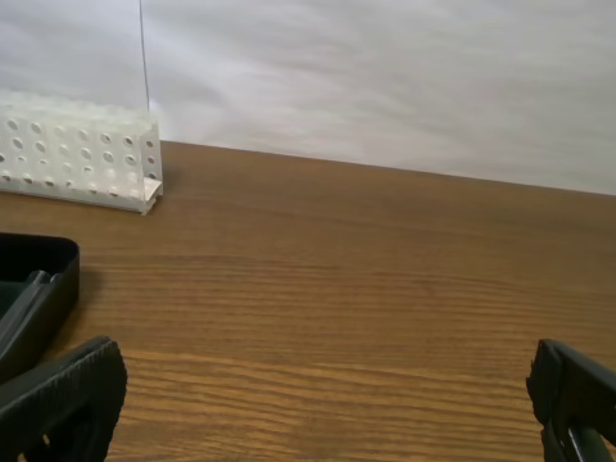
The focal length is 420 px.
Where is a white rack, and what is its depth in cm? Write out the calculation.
Pixel: (58, 148)
Opposite edges: (48, 196), (63, 99)
Span in pixels = √((63 - 48)² + (196 - 99)²) = 98 px
Actual span ≈ 10.3 cm
Distance = focal length × actual span / span in pixels = 420 × 10.3 / 98 = 44.1 cm
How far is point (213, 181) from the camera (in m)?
0.526
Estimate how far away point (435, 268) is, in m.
0.439
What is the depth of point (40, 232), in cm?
39.5
